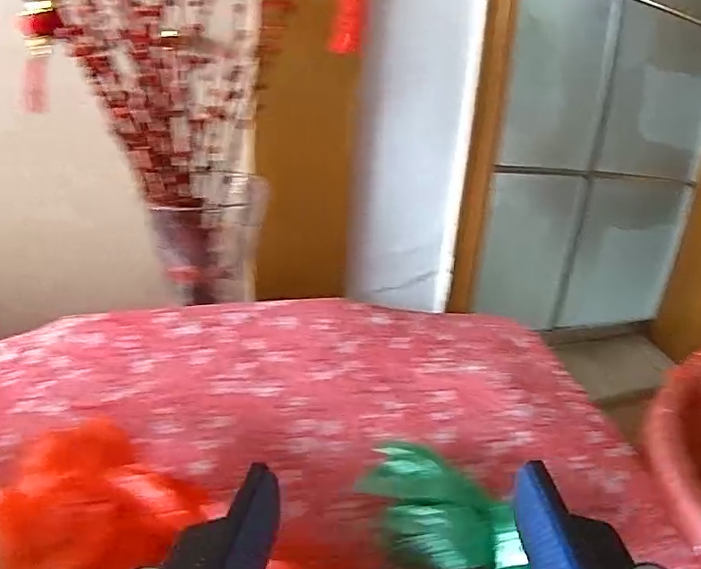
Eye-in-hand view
Depth reading at the spot at (5, 208)? Roughly is fine.
Answer: approx. 76 cm
How far into the scene is the spot at (555, 417), counting from the camera? Roughly is fine.
Answer: approx. 31 cm
What's the z-distance of the spot at (154, 448) from the camera? Roughly is fine.
Answer: approx. 27 cm
